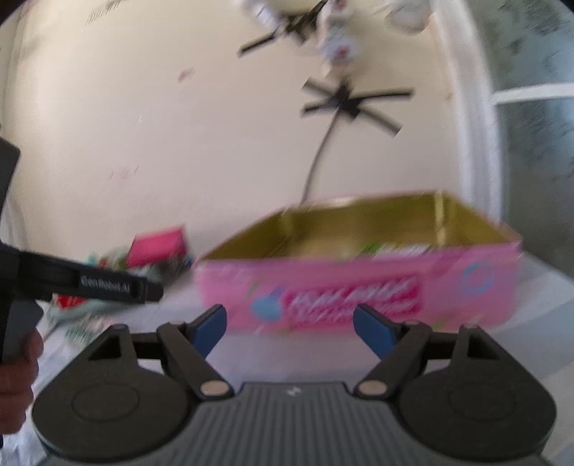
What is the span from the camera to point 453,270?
18.0 centimetres

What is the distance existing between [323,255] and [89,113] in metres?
0.641

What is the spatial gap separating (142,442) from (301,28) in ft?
1.983

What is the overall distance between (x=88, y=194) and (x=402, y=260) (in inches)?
27.27

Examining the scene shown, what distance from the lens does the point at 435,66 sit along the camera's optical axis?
423 millimetres

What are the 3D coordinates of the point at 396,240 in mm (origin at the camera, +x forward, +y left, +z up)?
(442, -178, 16)

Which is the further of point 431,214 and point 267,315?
point 431,214

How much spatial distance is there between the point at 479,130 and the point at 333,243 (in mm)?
404

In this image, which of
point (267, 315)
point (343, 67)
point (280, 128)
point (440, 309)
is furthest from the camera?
point (280, 128)

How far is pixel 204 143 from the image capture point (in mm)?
488

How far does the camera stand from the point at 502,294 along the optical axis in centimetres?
17.4

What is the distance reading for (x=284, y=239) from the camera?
0.508m

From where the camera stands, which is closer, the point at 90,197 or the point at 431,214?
the point at 431,214

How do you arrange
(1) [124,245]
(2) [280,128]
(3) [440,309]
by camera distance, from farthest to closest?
(1) [124,245] → (2) [280,128] → (3) [440,309]

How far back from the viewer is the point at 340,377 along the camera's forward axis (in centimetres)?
18.8

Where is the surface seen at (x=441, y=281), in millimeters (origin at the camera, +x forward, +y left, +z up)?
(185, -114, -25)

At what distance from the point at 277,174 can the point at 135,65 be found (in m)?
0.429

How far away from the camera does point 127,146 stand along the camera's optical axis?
0.482m

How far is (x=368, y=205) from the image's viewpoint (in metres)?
0.470

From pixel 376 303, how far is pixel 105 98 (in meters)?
0.687

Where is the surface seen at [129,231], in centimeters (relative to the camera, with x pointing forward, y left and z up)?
(54.9, 39.0, 4.2)

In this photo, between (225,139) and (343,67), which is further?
(225,139)

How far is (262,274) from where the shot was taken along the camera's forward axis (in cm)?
22.7
